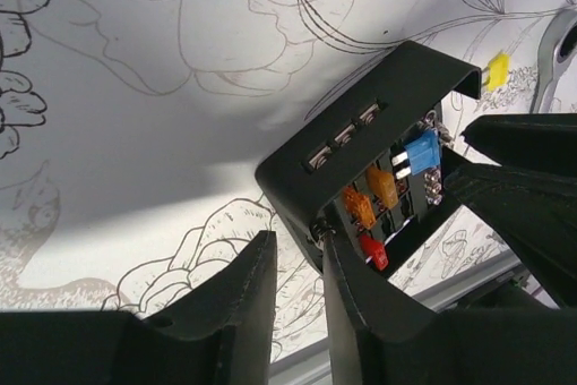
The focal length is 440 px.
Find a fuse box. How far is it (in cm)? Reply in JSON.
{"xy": [362, 173], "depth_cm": 14.9}
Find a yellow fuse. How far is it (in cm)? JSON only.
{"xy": [382, 182], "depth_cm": 16.4}
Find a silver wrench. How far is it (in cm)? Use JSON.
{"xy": [558, 44], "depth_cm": 25.5}
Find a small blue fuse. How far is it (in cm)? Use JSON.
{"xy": [422, 152], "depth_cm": 17.4}
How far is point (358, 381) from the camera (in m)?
0.066
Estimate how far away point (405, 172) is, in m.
0.179
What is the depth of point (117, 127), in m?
0.120
